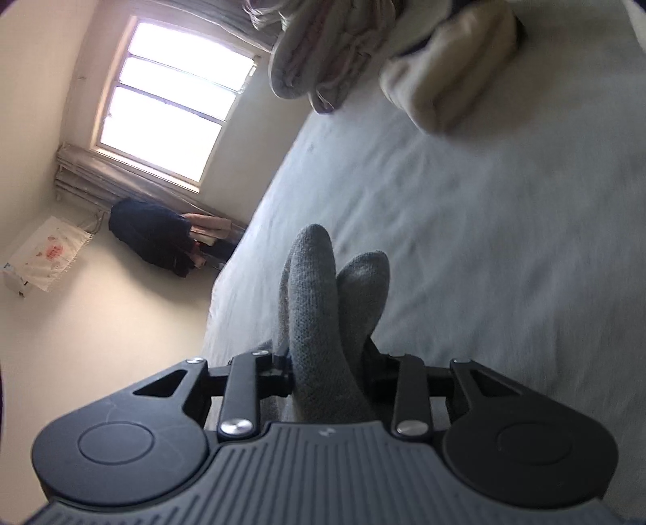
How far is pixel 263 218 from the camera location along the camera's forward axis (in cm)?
123.3

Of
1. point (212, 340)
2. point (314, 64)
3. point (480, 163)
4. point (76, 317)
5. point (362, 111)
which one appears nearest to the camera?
point (480, 163)

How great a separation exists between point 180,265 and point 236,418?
268.4cm

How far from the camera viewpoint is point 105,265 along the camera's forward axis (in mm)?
2078

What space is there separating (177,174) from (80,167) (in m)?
1.029

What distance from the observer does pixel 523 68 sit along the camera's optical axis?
186 mm

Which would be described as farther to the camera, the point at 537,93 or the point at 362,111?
the point at 362,111

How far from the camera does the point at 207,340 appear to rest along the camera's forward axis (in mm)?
1497

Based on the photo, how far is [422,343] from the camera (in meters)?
0.217

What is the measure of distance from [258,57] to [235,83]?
12.75 inches

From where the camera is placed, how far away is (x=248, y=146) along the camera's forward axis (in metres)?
2.268

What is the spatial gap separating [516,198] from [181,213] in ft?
9.074

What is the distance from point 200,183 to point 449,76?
260.0 cm

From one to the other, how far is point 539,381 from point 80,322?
246.3 centimetres

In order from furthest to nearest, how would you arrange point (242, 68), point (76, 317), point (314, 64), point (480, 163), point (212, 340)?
point (242, 68), point (76, 317), point (212, 340), point (314, 64), point (480, 163)

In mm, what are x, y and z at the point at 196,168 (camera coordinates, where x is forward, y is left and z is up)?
(2443, 1173, 909)

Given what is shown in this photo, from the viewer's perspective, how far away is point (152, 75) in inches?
72.84

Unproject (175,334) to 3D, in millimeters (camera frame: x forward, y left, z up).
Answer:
(2130, 1186, -527)

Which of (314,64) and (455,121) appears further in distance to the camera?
(314,64)

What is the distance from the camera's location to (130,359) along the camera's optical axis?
68.35 inches

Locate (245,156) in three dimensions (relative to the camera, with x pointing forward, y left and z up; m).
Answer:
(2.320, 0.669, 0.928)

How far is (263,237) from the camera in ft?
3.457

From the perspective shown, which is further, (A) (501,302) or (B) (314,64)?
(B) (314,64)
